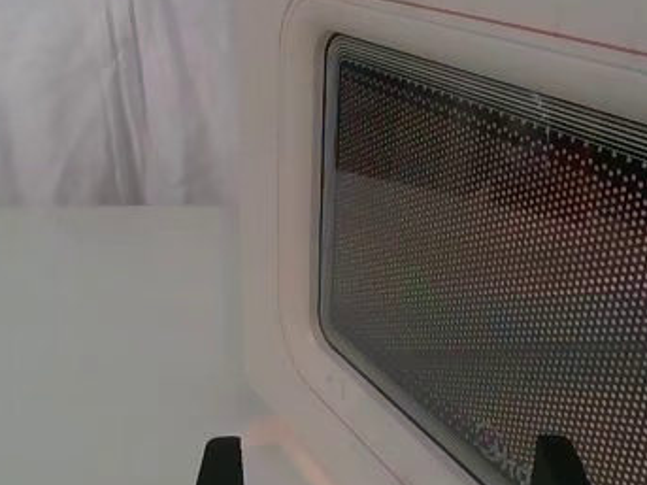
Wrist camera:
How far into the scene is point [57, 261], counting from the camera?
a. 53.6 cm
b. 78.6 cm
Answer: a. 53.6 cm
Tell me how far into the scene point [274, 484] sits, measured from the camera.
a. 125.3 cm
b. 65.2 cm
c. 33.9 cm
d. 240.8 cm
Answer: c. 33.9 cm
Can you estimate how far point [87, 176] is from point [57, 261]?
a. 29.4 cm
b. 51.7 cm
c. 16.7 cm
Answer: c. 16.7 cm
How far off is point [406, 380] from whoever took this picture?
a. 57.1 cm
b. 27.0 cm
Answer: b. 27.0 cm
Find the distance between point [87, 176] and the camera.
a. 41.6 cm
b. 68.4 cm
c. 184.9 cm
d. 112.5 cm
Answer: b. 68.4 cm
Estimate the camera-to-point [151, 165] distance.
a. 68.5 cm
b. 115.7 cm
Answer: a. 68.5 cm
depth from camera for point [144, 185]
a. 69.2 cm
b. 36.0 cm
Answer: a. 69.2 cm
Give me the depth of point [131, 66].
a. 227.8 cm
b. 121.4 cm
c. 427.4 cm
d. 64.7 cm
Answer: d. 64.7 cm
